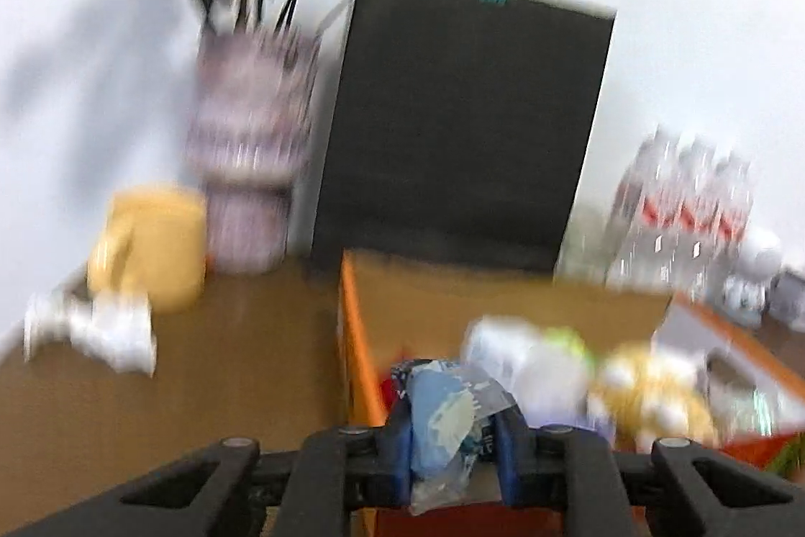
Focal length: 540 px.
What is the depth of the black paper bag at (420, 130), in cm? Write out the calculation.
Real size ≈ 24.9 cm
Edges: (333, 111), (581, 166)
Size in the image = sqrt((581 - 333)^2 + (166 - 111)^2) = 254 px
Distance from the camera = focal length * real size / size in the image = 540 * 24.9 / 254 = 52.9 cm
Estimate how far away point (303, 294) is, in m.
0.504
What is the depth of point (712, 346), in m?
0.448
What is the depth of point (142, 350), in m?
0.331
